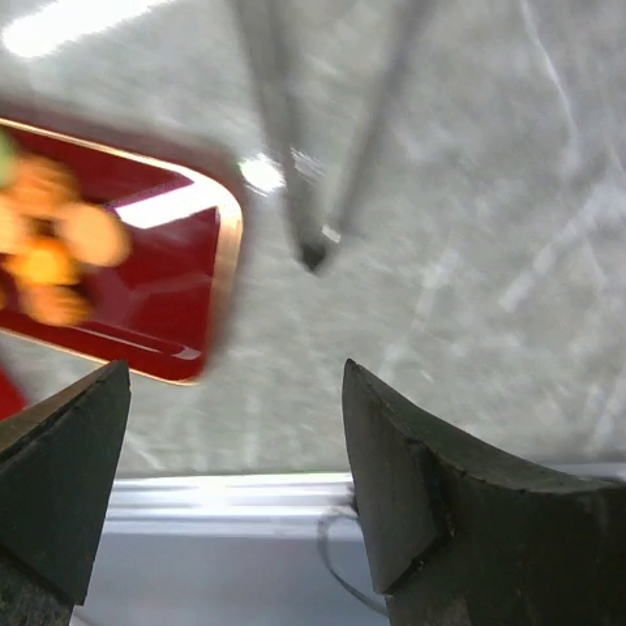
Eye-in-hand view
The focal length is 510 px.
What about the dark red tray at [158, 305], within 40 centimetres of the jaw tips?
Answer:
yes
